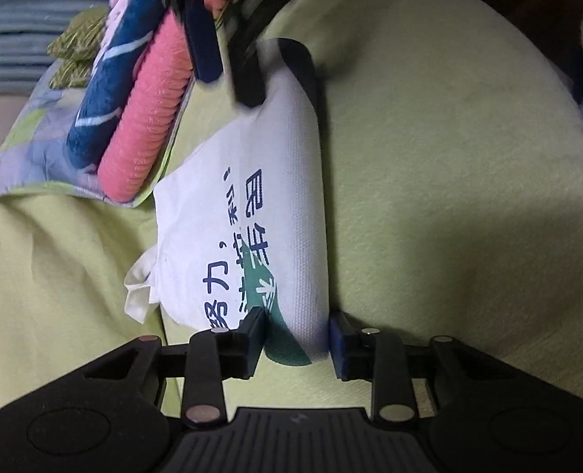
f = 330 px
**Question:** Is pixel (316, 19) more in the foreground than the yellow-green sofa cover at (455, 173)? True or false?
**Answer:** False.

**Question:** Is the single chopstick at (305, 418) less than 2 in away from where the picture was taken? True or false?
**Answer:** No single chopstick in this image.

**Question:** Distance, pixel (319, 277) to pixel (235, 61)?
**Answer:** 4.7 in.

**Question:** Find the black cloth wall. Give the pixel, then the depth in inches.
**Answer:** No black cloth wall in this image.

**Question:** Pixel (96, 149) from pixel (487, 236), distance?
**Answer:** 25.3 in.

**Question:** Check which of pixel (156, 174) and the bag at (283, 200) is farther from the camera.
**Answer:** Pixel (156, 174).

